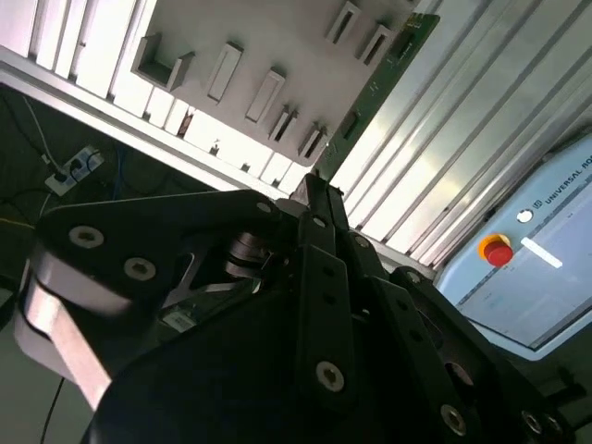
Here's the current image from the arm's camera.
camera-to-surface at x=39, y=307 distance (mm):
74
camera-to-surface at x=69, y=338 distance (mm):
70
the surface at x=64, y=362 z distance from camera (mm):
80
